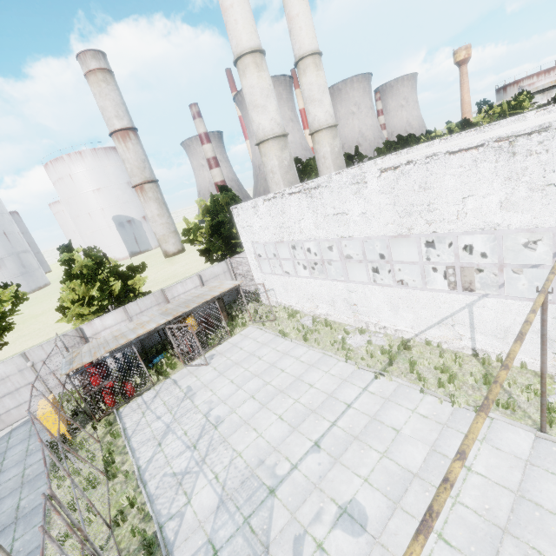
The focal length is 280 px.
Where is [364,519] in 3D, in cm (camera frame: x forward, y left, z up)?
(719, -224, -624)

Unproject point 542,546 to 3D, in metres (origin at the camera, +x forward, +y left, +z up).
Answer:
(5.86, -5.58, -5.67)

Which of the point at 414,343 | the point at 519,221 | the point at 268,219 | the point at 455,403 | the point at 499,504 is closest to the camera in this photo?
the point at 499,504

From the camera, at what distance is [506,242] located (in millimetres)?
19828

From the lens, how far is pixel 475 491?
707 centimetres

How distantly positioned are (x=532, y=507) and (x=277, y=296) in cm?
1592

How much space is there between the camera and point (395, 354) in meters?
12.2

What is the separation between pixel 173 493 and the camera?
942 centimetres

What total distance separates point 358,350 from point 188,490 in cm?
893

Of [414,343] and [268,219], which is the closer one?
[414,343]

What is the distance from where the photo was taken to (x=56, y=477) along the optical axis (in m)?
11.6

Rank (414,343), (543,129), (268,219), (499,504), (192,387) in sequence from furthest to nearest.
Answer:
1. (268,219)
2. (192,387)
3. (414,343)
4. (543,129)
5. (499,504)

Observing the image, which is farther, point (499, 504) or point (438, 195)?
point (438, 195)

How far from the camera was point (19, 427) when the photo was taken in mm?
16016

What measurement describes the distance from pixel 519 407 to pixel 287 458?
7591 mm

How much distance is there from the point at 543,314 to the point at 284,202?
12.1 meters

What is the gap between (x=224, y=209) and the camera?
26609 millimetres

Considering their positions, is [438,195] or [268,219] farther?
[268,219]

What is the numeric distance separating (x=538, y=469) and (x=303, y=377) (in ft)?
26.3

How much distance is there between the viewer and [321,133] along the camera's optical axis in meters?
27.2

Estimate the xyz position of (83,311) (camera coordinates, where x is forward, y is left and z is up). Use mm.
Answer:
(18828, 13150, -2265)

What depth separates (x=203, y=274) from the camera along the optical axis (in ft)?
76.3

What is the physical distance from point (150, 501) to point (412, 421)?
9223 millimetres
